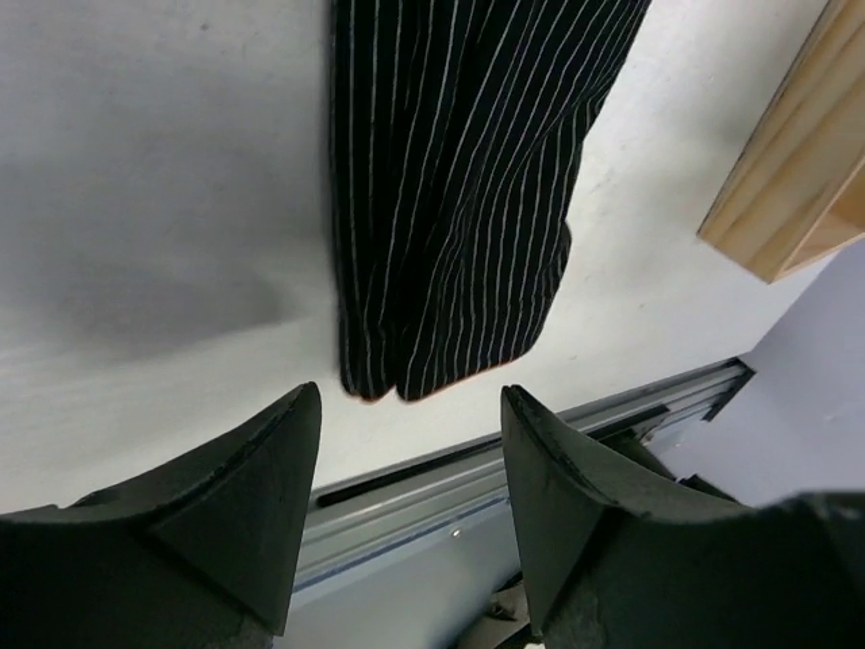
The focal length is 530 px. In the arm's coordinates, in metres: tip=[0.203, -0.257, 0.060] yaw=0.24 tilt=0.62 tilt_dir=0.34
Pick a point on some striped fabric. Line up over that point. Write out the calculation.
Striped fabric: pixel (466, 102)
Spot straight below the gripper: (357, 324)
Gap right in the picture ~ 0.036 m
Gap up in the picture ~ 0.062 m
Picture right, in the arm's axes = (cos(yaw), sin(yaw)) = (cos(0.24), sin(0.24)) = (0.971, 0.238)
Picture up, in the arm's axes = (-sin(yaw), cos(yaw)) = (-0.238, 0.971)
Move = gap right * picture right + gap up * picture up = 0.036 * (0.971, 0.238) + 0.062 * (-0.238, 0.971) = (0.020, 0.069) m
Target = tip + move = (0.203, -0.257) + (0.020, 0.069) = (0.223, -0.188) m
Length of the move = sqrt(0.020**2 + 0.069**2) = 0.072 m
Lined up already (within 0.02 m)? 0.072 >= 0.02, so no
